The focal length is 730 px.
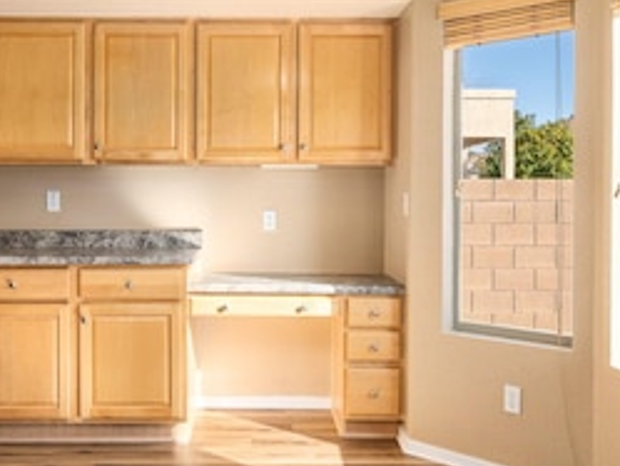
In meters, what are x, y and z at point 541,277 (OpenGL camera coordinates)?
(0.98, -0.18, -3.21)

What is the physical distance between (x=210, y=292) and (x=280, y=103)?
103 cm

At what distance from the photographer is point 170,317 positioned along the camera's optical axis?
3610 mm

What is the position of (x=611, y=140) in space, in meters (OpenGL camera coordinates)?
(1.14, 0.36, -2.85)

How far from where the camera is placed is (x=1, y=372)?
140 inches

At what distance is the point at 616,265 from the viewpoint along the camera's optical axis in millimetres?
2848

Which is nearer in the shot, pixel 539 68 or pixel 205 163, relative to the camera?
pixel 539 68

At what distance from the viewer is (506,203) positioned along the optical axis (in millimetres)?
3342

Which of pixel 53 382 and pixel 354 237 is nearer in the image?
pixel 53 382

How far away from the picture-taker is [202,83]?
3724mm

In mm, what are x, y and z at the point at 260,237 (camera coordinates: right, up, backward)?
(-295, -19, -4197)

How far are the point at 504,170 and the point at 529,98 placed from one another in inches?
13.3

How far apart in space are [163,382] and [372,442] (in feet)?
3.51

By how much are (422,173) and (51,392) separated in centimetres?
209

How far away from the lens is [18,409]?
3.59 meters

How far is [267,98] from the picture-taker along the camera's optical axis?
3.75m

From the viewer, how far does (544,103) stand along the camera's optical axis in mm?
3214

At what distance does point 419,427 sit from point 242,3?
7.21 feet

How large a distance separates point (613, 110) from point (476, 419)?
1.45 metres

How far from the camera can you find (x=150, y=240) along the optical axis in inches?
162
